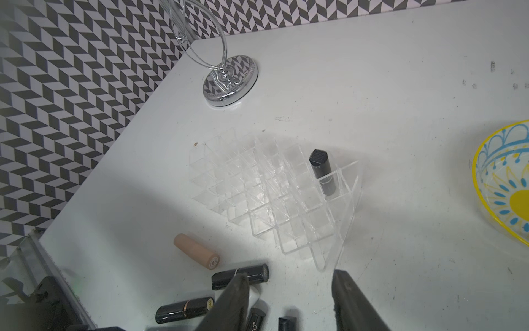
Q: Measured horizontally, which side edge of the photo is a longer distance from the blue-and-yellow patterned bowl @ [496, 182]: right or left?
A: left
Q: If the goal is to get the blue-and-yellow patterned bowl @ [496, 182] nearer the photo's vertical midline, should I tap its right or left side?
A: right
